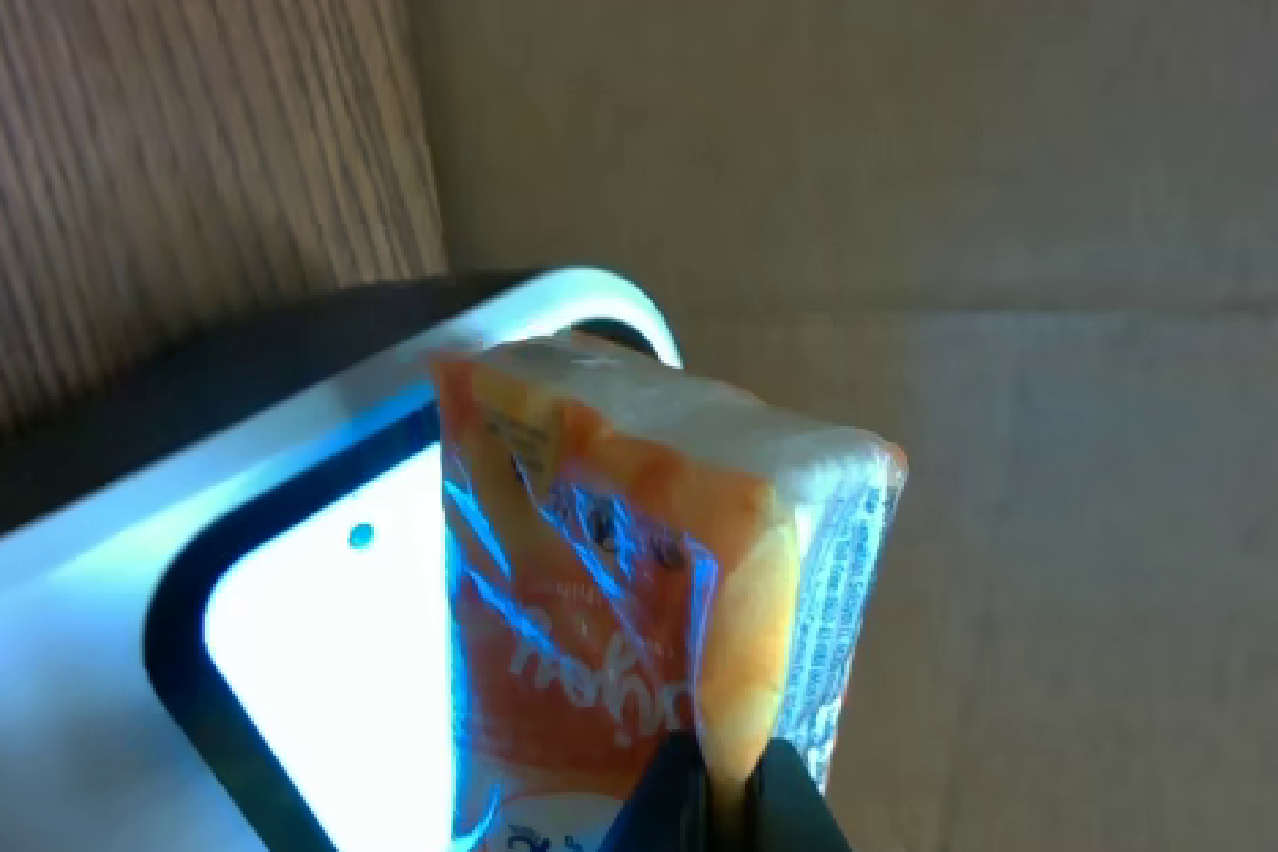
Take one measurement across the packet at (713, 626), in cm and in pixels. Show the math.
True span ≈ 4.9 cm
Edges: (455, 635), (859, 621)
Apparent span = sqrt((859 - 455)^2 + (635 - 621)^2) = 404 px
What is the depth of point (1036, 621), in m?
0.201
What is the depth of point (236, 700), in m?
0.105
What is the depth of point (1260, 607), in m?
0.180
